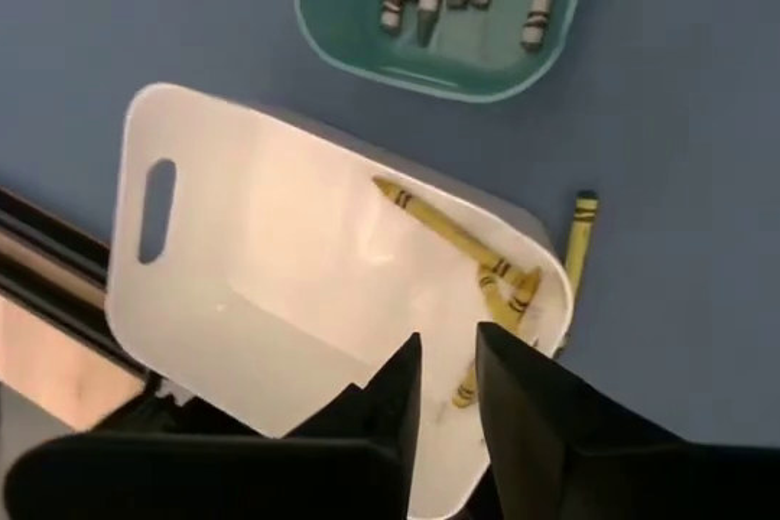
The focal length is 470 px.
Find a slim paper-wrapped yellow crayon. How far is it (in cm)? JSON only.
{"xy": [406, 201], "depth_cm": 24.2}
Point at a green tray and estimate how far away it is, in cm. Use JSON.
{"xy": [473, 67], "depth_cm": 21.3}
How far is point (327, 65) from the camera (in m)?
0.242
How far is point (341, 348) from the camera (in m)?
0.284
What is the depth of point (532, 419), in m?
0.068
